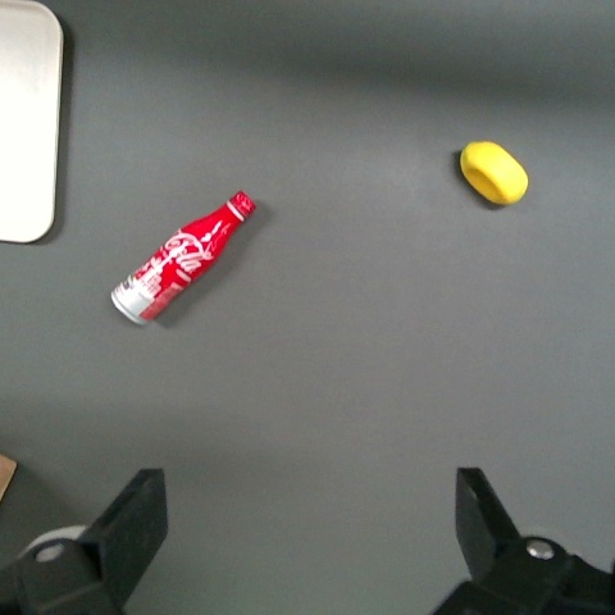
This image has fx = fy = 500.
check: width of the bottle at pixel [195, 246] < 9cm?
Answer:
yes
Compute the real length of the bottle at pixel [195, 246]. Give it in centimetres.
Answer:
~19.0cm
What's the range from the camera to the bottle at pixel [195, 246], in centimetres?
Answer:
~54.3cm
